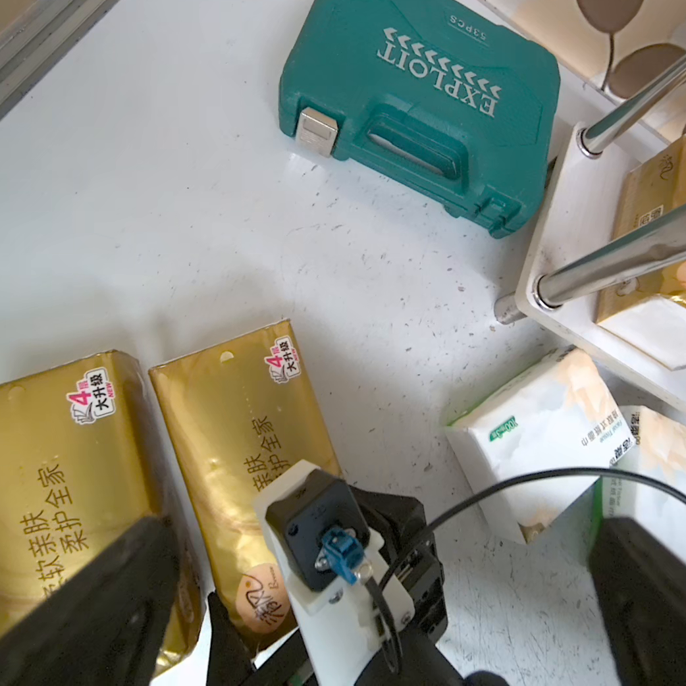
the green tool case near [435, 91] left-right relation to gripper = right
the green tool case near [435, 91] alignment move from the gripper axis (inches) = 1.7 to the right, 2.3 up
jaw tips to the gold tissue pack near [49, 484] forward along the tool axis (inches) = 3.5
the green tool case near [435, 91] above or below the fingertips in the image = above
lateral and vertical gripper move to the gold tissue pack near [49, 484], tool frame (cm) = 16.5 to the left, 8.8 down
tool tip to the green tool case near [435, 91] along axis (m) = 0.356
